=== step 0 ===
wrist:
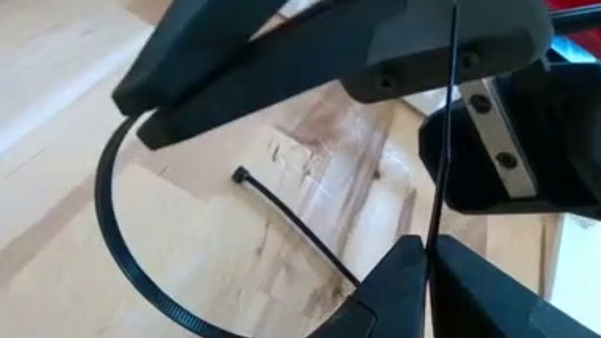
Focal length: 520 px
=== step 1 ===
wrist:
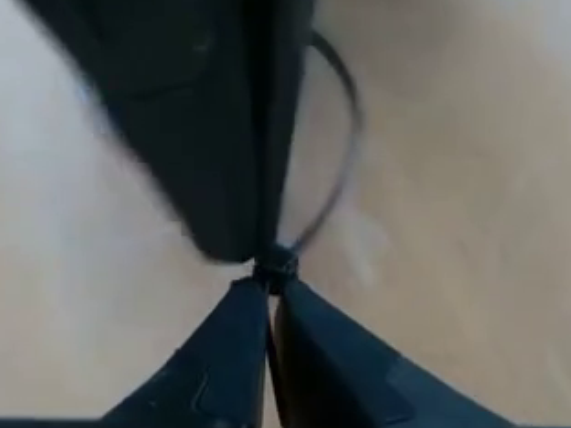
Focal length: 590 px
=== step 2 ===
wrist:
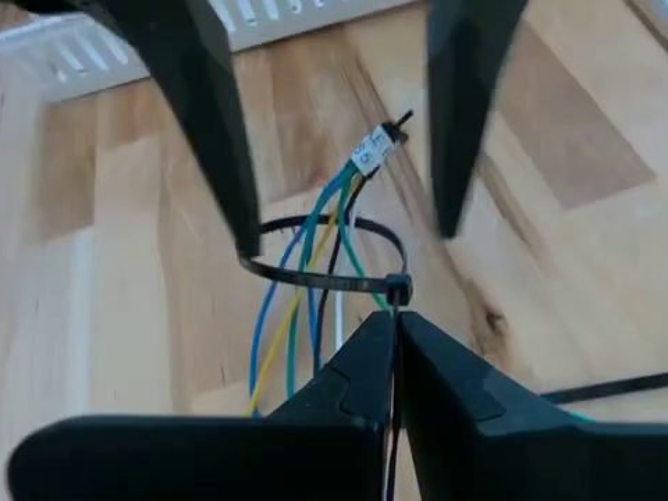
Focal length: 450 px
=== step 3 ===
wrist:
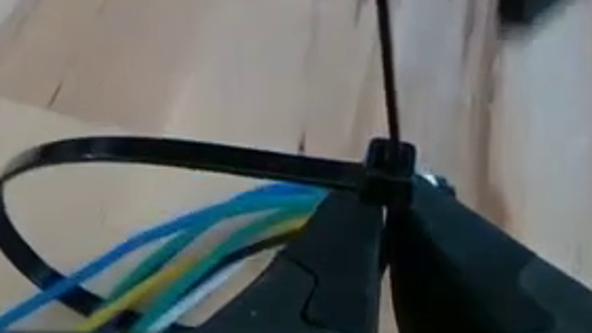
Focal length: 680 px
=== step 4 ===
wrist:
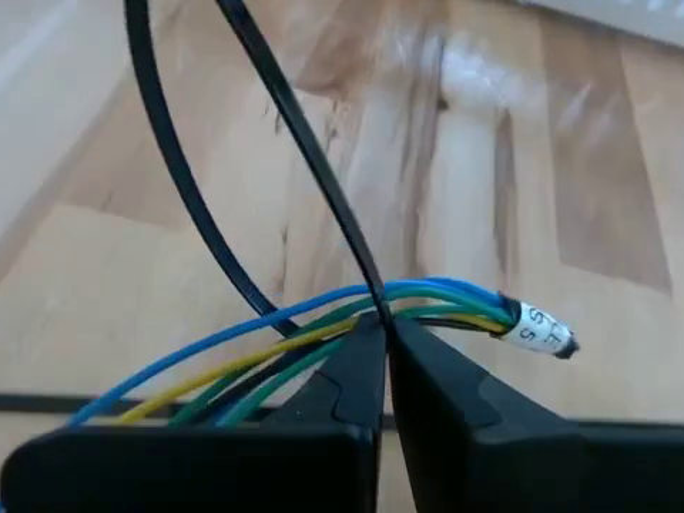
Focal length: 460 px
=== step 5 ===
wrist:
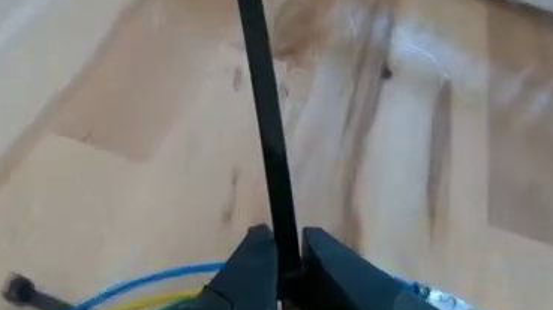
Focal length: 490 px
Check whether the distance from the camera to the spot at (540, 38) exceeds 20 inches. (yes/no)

No

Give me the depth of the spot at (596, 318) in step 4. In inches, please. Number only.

6.3

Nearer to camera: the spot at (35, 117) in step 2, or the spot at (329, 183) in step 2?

spot at (329, 183) in step 2

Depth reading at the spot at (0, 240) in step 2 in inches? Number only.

10.0

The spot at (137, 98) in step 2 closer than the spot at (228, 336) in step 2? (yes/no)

No

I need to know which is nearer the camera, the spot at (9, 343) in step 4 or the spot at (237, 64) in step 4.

spot at (9, 343) in step 4

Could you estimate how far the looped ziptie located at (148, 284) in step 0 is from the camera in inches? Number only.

9.4

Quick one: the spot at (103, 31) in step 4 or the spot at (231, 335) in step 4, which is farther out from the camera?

spot at (103, 31) in step 4

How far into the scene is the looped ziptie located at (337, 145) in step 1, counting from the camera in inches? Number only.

6.2

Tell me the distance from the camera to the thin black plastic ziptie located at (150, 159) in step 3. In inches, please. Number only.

6.3

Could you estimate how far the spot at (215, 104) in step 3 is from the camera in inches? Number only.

6.6

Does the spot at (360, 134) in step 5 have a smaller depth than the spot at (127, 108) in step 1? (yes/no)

No

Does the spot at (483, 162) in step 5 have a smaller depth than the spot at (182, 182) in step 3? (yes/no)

No

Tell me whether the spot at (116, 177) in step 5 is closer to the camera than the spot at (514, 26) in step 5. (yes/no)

Yes

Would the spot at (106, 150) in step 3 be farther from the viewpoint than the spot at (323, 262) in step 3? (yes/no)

Yes

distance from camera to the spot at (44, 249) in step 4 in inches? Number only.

5.5

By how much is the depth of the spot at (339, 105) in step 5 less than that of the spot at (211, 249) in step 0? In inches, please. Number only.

1.6

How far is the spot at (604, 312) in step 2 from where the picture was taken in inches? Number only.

6.6

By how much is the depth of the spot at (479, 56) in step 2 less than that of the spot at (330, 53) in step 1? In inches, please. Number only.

2.5

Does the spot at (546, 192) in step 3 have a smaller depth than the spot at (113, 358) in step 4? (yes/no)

No

